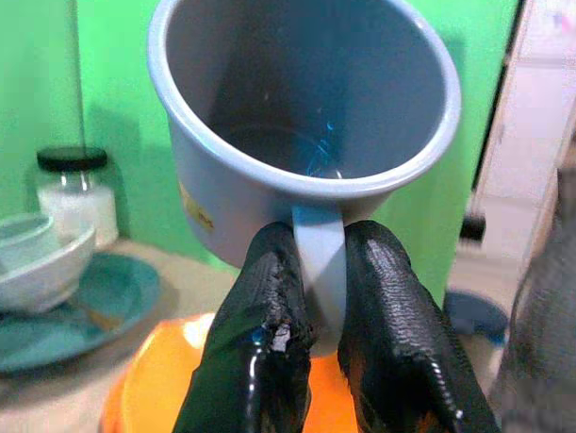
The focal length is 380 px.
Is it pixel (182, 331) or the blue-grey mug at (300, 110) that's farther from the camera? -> Pixel (182, 331).
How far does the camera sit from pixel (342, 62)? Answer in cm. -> 13.3 centimetres.
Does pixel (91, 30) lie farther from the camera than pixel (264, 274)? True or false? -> True.
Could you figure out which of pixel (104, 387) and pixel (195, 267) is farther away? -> Pixel (195, 267).
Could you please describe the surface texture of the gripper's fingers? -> Wrinkled, shiny and black
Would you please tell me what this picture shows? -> A gripper with black fingers holds a blue-grey mug by its handle above an orange object, with dishes and a lidded jar on a counter in front of a green wall.
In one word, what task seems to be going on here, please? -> Grasping
